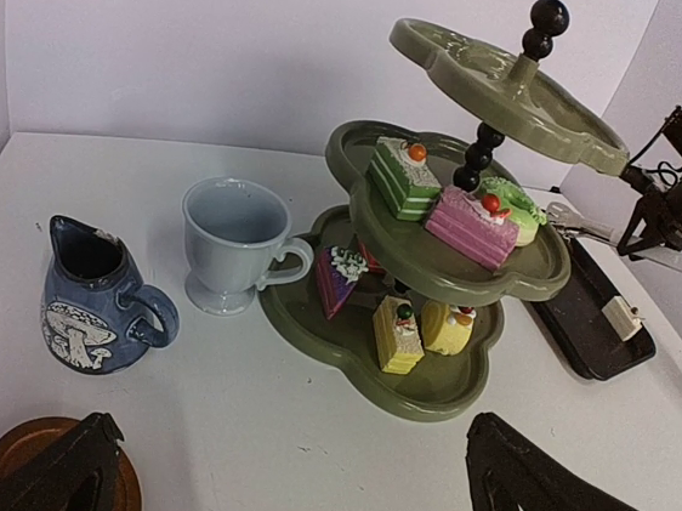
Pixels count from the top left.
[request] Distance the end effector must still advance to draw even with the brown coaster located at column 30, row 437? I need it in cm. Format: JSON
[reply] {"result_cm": 7.2}
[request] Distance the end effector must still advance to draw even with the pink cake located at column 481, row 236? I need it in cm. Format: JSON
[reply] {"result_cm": 19.3}
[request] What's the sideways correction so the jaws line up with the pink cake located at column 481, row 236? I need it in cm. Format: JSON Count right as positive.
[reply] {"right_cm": 13.6}
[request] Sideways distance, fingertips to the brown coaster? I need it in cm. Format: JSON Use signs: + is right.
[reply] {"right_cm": -17.6}
